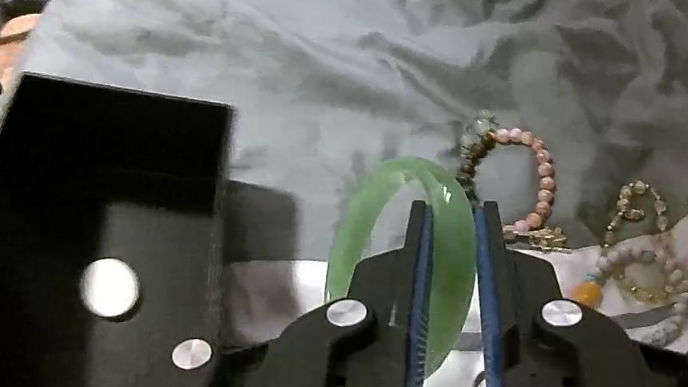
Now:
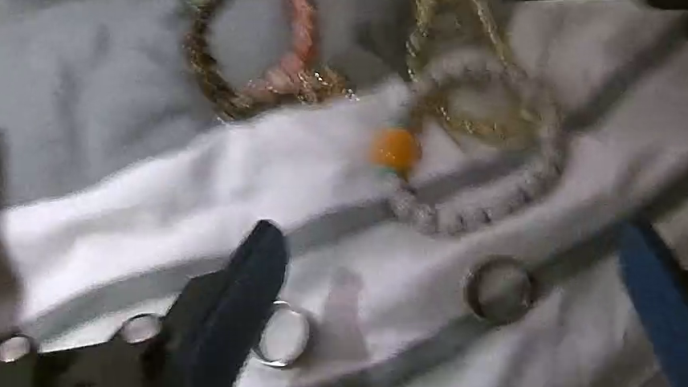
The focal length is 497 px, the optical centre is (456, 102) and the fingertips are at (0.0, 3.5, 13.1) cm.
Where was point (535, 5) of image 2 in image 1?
out of view
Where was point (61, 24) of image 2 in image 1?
[350, 125]
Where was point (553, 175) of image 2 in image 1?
[675, 332]
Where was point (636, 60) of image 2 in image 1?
out of view
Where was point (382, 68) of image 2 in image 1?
[590, 238]
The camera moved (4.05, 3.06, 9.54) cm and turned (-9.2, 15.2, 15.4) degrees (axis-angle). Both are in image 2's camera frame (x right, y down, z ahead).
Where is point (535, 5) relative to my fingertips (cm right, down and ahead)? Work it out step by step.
Match in image 1: out of view, so can't triangulate
Estimated depth ~ 19.1 cm
Right of the camera = (x - centre x) * depth / focal length = (535 - 456) * 19.1 / 497 = 3.0 cm
Down from the camera = (y - centre y) * depth / focal length = (5 - 102) * 19.1 / 497 = -3.7 cm
From the fingertips = (right, down, depth) - fingertips = (3.0, -3.7, 19.1) - (0.0, 3.5, 13.1) = (3.0, -7.2, 6.0) cm
Between the fingers? no
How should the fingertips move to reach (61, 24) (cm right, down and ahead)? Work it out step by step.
Match in image 1: (350, 125)
Lens distortion: too large to triangulate
Estimated depth ~ 16.3 cm
Right of the camera ~ -17.2 cm
Down from the camera ~ -3.4 cm
From the fingertips = (right, down, depth) - fingertips = (-17.2, -3.4, 16.3) - (0.0, 3.5, 13.1) = (-17.2, -6.9, 3.2) cm
Between the fingers? no
